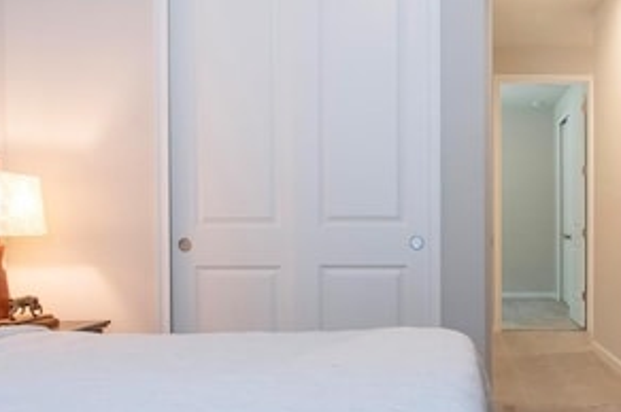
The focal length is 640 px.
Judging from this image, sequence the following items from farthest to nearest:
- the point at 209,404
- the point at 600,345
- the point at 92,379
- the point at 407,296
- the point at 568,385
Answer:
the point at 600,345 → the point at 568,385 → the point at 407,296 → the point at 92,379 → the point at 209,404

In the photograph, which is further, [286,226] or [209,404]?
[286,226]

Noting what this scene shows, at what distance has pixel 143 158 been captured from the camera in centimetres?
294

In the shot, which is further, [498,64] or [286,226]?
[498,64]

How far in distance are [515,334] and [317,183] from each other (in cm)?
341

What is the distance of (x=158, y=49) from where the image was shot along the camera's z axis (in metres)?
2.92

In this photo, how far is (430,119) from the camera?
280 centimetres

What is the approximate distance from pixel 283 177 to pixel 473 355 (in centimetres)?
151

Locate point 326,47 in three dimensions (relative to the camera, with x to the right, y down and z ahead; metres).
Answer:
(0.08, -0.72, 2.87)

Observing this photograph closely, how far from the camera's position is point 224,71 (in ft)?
9.68

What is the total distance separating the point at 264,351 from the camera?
163 centimetres

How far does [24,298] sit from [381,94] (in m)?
1.76

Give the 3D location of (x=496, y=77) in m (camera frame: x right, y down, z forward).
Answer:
(1.57, -1.08, 5.25)

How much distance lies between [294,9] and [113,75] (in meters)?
0.87

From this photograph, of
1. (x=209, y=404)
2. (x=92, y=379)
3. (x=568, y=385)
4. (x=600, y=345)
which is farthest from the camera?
(x=600, y=345)

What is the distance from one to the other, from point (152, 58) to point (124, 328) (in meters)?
1.23

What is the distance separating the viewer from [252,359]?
1527 mm

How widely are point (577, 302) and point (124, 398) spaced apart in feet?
20.2

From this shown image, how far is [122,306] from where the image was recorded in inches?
117

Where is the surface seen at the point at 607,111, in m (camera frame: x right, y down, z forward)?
(2.18, -0.69, 4.55)

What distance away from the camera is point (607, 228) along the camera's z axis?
4.58m

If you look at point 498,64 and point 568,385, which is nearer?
point 568,385

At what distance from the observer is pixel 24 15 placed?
2.96m
